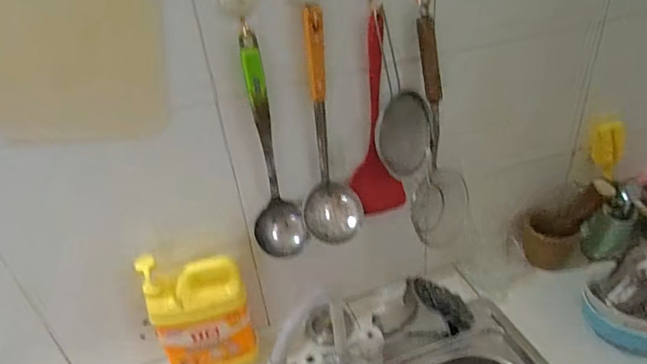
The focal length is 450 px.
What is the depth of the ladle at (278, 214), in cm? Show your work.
Edges: (238, 36), (296, 255)
Real span ≈ 31.4 cm
Apparent span = √((296 - 238)² + (255 - 36)²) = 227 px
Depth = focal length × real span / apparent span = 450 × 31.4 / 227 = 62.2 cm
